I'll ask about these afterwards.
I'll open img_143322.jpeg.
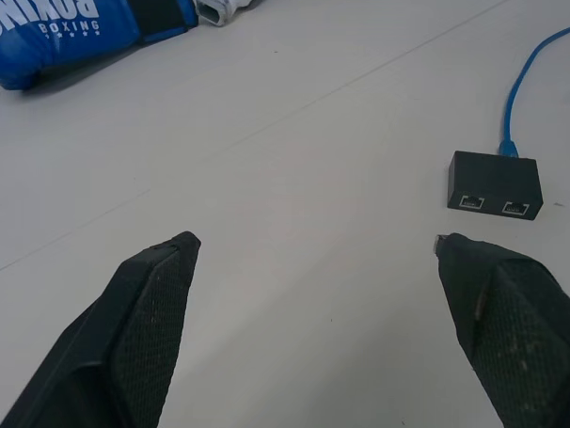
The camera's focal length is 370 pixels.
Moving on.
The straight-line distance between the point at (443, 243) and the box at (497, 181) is 177 mm.
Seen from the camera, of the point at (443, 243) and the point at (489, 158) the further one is the point at (489, 158).
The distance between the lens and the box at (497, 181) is 243 mm.
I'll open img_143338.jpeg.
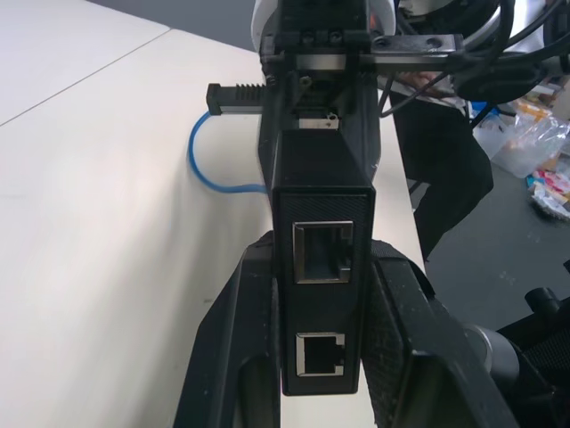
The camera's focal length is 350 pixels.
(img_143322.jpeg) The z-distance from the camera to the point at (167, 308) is 78 mm.
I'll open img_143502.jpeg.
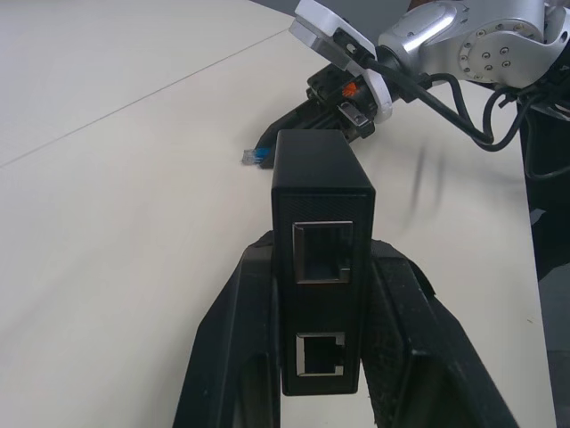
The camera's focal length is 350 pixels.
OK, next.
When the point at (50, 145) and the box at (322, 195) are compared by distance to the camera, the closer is the box at (322, 195).
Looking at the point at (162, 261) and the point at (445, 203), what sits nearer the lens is the point at (162, 261).
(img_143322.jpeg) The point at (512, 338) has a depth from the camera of 67 mm.
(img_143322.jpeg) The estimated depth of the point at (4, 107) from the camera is 438 mm.
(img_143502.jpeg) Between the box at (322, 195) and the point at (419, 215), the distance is 248 mm.
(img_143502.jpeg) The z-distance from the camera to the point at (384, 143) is 354 mm.
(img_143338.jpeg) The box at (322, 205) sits 68 mm from the camera.
